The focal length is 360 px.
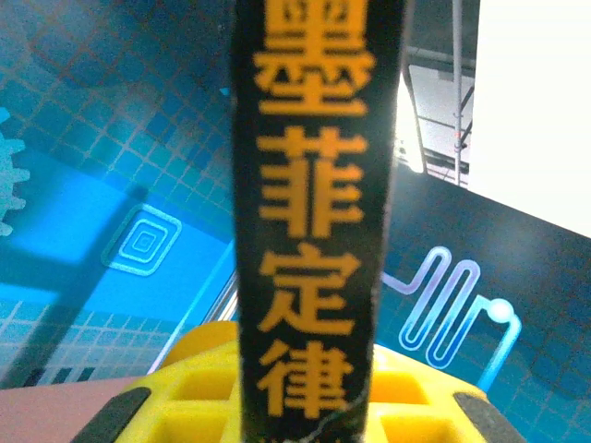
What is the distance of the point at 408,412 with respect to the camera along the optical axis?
57mm

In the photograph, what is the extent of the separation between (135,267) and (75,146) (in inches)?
9.06

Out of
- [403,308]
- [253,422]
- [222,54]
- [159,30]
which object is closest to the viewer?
[253,422]

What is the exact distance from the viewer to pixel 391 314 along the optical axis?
0.680 metres

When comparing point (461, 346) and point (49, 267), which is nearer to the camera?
point (49, 267)

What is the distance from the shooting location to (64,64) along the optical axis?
39.8cm

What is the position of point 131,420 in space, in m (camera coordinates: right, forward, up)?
(-0.025, 0.054, -0.030)

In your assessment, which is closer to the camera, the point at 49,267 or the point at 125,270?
the point at 49,267

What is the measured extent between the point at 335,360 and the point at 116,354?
72.6 cm

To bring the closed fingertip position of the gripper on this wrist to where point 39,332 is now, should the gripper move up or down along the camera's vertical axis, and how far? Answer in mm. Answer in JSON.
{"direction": "down", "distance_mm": 128}

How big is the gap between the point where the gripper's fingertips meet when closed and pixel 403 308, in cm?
62.9

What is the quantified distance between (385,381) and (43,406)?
1.249ft

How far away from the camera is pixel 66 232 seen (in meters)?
0.483

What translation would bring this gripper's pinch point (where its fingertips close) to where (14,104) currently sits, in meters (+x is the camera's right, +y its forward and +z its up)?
(-0.302, 0.288, 0.159)

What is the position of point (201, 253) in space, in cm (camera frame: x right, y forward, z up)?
(-18.5, 70.9, -6.4)

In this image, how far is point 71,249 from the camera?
501mm

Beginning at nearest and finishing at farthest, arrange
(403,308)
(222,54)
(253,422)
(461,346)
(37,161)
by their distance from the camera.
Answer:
(253,422) < (37,161) < (222,54) < (461,346) < (403,308)

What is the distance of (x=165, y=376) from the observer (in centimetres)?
6.7

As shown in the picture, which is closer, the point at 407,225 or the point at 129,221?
the point at 129,221

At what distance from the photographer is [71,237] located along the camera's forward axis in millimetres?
493

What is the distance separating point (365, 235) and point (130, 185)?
54.9 centimetres

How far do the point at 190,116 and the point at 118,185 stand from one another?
14.8 centimetres

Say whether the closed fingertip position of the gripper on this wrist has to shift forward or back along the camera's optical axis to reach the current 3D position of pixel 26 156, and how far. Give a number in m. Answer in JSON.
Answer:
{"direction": "forward", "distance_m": 0.317}

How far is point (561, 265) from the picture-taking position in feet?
1.948

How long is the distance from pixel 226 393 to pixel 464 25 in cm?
242.2

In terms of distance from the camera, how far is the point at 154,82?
19.18 inches

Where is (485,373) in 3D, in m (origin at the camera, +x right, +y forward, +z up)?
(0.316, 0.593, -0.254)
